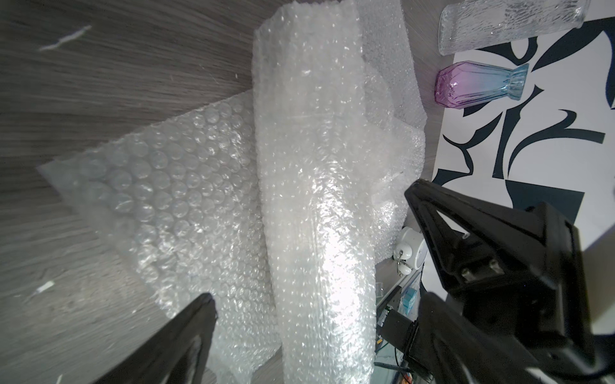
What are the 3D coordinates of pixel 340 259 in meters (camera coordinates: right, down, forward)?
(0.020, 0.049, 0.153)

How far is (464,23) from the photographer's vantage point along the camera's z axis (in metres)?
0.417

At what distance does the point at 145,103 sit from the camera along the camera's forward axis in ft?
0.389

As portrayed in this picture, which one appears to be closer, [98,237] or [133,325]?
[98,237]

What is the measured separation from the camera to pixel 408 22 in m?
0.331

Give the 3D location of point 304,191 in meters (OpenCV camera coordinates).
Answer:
(-0.005, 0.004, 0.139)

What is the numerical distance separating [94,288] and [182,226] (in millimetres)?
51

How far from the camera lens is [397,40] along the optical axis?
0.310 m

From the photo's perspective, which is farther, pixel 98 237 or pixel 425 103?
pixel 425 103

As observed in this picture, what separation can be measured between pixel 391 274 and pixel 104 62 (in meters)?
0.562

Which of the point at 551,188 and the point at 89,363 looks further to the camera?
the point at 551,188

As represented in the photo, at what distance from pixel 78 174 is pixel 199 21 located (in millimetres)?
101

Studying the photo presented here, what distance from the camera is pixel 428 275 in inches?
28.49

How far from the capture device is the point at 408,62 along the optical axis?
13.83 inches

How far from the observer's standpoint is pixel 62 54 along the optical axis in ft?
0.313

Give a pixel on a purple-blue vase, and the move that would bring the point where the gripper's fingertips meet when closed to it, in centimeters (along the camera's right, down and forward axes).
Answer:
(479, 85), offset (33.8, -24.0, 34.1)

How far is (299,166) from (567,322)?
0.161 meters

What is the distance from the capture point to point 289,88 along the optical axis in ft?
0.411
